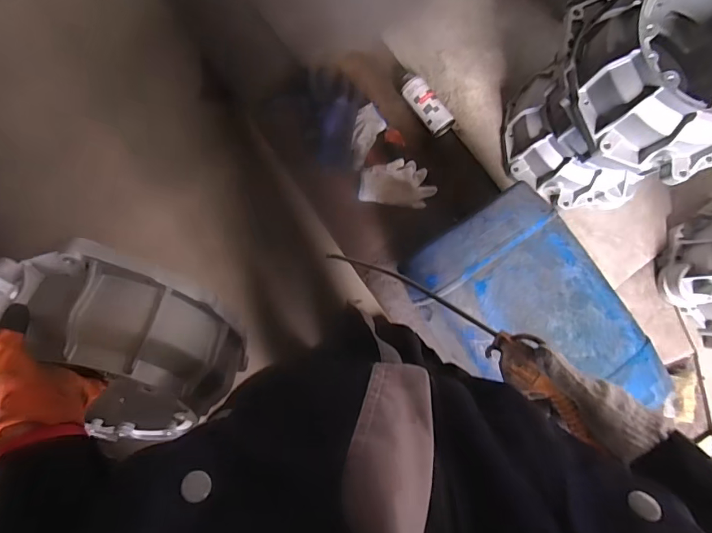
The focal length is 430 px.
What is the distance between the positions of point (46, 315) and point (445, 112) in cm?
82.3

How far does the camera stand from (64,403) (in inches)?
16.66

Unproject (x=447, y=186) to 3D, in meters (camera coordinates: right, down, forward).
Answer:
(0.225, -0.198, 1.070)

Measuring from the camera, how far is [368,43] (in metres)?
1.005

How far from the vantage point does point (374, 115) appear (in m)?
0.965

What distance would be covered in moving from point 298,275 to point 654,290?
917 millimetres

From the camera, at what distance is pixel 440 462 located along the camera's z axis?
0.219 m

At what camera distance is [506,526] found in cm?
18.6

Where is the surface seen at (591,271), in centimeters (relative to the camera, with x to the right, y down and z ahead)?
(42.1, 1.0, 77.7)

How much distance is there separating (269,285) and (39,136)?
837 mm

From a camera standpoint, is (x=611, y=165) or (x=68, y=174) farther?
(x=68, y=174)

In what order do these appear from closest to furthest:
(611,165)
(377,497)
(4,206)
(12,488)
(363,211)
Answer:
(377,497)
(12,488)
(611,165)
(363,211)
(4,206)

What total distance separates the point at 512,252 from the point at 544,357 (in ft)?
1.264

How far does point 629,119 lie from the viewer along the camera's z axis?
2.298ft

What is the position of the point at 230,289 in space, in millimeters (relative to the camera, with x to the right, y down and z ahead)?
(-381, 69, 1316)

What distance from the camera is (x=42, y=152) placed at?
1.318 metres

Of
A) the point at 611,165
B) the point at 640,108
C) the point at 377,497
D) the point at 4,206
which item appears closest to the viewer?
the point at 377,497

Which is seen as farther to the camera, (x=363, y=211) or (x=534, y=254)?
(x=363, y=211)

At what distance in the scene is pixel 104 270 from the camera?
0.509 m

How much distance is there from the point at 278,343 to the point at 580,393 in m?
1.024

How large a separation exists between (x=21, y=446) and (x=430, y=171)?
0.925m

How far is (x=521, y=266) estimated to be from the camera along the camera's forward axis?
0.755 meters

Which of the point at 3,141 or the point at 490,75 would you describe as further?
the point at 3,141
